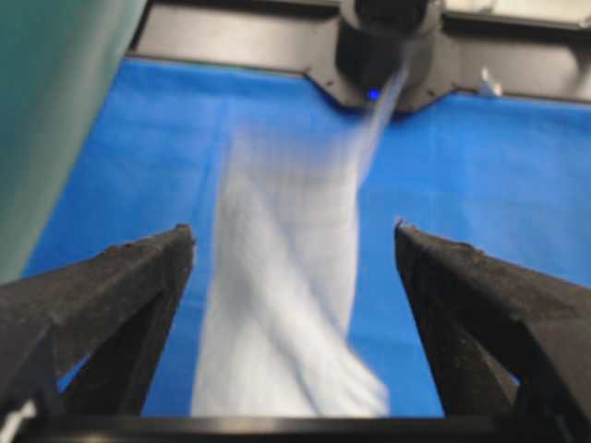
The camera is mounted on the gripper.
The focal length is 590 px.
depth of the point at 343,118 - 0.752 metres
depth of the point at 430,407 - 0.508 metres
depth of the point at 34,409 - 0.088 metres
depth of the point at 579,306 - 0.096 metres
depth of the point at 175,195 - 0.666 metres
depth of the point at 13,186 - 0.578 metres
